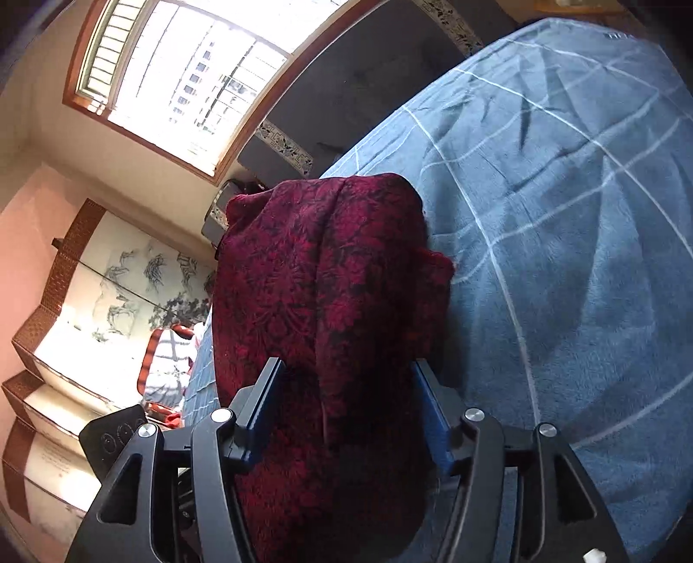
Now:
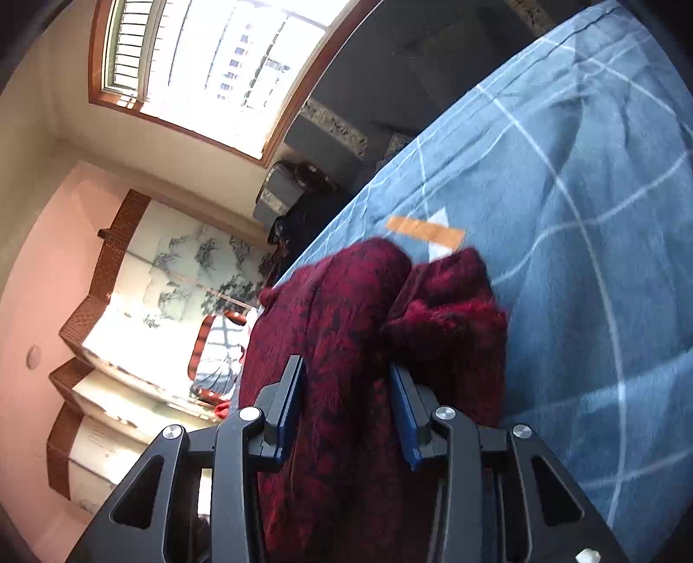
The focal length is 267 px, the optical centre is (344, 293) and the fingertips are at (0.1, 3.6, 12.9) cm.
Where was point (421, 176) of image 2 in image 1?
[356, 168]
